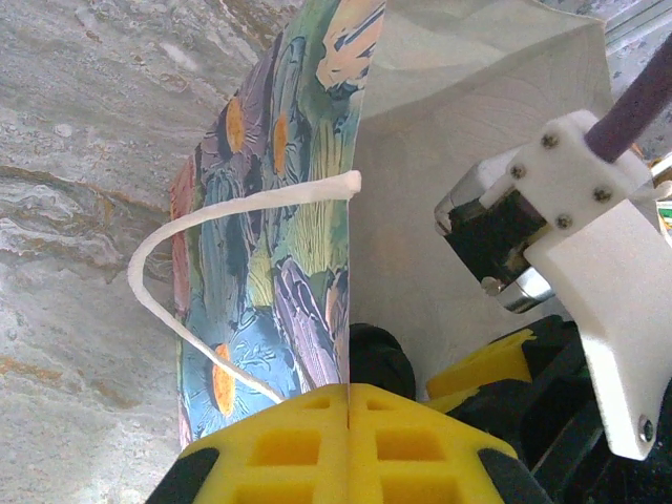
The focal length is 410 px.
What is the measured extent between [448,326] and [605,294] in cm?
14.4

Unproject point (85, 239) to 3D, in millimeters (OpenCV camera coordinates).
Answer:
(-183, -9, 293)

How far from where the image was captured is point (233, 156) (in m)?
0.173

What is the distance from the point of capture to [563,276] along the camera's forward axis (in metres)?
0.092

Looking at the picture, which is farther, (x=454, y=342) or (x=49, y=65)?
(x=49, y=65)

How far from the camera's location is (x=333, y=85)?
0.101 metres

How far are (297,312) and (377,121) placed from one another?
161mm

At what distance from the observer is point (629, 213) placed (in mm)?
108

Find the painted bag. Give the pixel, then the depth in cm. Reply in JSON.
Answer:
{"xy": [268, 273], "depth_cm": 13.5}

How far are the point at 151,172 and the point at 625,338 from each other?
1.068ft

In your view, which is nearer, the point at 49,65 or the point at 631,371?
the point at 631,371

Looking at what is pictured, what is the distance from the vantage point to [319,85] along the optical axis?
0.107 m

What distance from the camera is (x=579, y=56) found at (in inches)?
6.38

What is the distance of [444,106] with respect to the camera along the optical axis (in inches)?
8.61

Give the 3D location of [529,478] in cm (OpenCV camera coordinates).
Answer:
(2.6, 3.1, 5.5)

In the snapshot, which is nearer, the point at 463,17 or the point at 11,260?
the point at 463,17

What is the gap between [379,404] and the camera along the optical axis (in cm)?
7.9

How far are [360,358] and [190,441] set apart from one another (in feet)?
0.486
